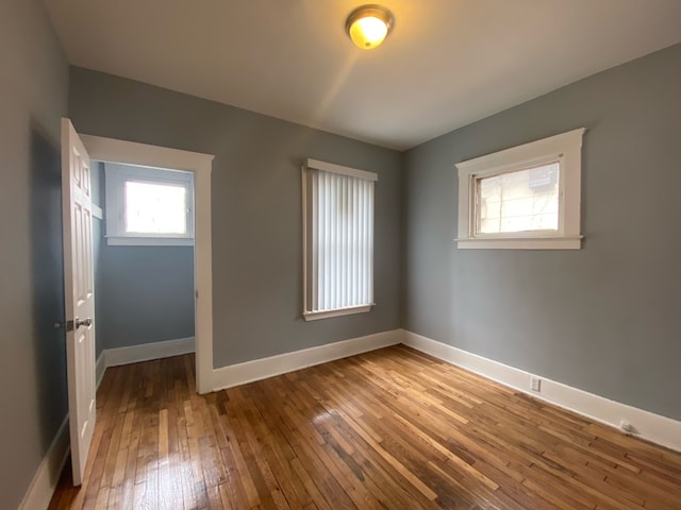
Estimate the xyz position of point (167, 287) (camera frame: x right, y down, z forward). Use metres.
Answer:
(-2.13, 0.40, 3.56)

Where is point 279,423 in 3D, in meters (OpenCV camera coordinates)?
(-0.46, 1.27, 2.17)

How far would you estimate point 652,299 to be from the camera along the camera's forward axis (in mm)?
1980

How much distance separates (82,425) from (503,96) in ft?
12.6

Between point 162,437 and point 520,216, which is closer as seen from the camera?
point 162,437

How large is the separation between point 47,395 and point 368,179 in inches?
129

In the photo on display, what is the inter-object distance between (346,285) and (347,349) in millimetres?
773

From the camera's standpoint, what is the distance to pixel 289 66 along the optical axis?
2.11 m

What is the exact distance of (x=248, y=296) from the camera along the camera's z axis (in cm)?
282

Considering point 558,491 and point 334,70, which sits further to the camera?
point 334,70

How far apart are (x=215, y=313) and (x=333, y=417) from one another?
1.37 m

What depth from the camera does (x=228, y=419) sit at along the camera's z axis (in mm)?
2227

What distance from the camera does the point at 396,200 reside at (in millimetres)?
3912

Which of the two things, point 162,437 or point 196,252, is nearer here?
point 162,437

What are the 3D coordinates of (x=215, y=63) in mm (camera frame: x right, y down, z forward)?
(-900, -1382, 2082)

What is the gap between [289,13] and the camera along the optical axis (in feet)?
5.36

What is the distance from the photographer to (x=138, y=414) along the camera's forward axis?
228 cm

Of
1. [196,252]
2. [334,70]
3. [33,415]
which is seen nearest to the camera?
[33,415]

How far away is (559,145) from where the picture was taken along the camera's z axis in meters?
2.38

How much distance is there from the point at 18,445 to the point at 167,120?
2.28m

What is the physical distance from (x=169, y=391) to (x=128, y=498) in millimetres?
1232

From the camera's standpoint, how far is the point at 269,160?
114 inches

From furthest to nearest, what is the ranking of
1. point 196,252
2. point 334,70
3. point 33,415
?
point 196,252
point 334,70
point 33,415
